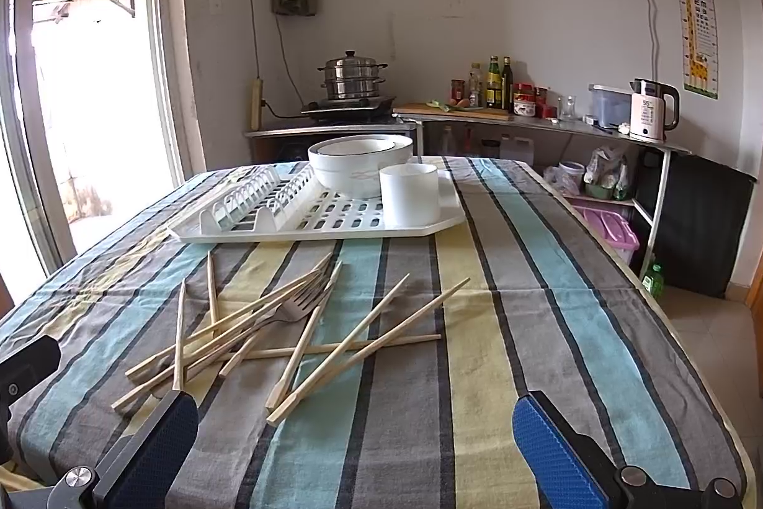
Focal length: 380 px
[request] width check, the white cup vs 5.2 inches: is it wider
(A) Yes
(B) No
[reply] B
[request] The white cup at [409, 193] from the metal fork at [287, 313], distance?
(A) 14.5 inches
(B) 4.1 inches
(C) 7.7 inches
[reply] C
